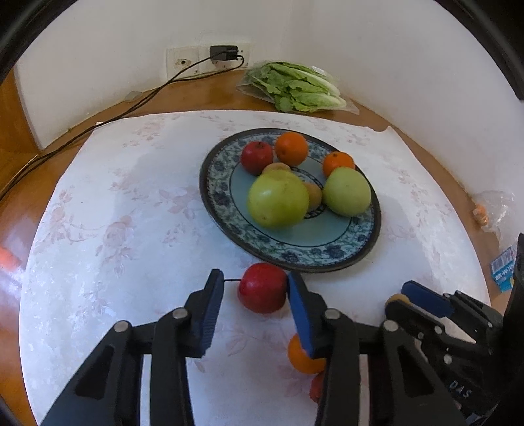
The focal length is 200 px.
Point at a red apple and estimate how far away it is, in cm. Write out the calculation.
Location: (262, 286)
Edges: (238, 286), (286, 290)
Size in the image = √((286 - 238)² + (290 - 286)²) = 48 px
Real size ≈ 2.8 cm
Depth = focal length · real size / size in the image = 200 · 2.8 / 48 = 11.7 cm
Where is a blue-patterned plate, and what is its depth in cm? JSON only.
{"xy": [328, 242], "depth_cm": 16.0}
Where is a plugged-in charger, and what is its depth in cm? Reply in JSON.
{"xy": [219, 52], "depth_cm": 34.7}
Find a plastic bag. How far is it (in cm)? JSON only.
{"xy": [275, 87], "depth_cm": 30.2}
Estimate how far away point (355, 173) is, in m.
0.156
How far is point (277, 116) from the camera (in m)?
0.295
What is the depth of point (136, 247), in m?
0.138
